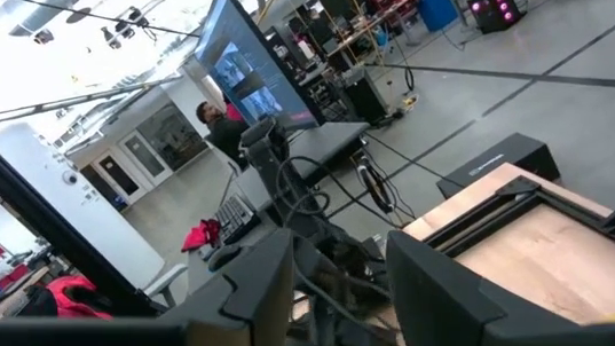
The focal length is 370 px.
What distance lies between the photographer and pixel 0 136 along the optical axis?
3636 mm

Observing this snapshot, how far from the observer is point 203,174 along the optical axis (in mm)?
5293

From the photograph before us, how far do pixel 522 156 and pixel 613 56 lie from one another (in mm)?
1420

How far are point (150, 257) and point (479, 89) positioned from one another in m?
3.94

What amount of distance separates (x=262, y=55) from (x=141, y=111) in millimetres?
4448

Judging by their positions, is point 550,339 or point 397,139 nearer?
point 550,339

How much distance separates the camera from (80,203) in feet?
12.92

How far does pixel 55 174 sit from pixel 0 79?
3.403 ft

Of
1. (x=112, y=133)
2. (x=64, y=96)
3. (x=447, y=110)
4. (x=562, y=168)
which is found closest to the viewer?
(x=562, y=168)

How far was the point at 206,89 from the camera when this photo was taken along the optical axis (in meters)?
5.00

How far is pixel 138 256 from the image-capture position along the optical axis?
13.627ft

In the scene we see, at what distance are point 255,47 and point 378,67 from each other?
16.262ft

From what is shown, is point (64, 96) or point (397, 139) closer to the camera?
point (397, 139)

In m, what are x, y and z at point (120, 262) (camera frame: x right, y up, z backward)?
(-2.018, -0.972, -3.967)

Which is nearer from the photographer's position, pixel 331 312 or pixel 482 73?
pixel 331 312

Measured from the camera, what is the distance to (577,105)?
2.44 meters

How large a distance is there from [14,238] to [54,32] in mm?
2595

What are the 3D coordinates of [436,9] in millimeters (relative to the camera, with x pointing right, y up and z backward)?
(1903, 2400, -5524)

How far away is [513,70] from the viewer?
136.65 inches

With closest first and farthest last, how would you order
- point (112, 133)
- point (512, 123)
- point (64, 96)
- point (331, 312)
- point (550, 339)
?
point (550, 339) < point (331, 312) < point (512, 123) < point (64, 96) < point (112, 133)

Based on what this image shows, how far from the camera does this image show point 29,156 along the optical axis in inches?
148.03

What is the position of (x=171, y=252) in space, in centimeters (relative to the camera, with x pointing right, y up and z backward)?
(-153.5, -89.7, -415.2)

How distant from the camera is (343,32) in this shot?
498.9 cm
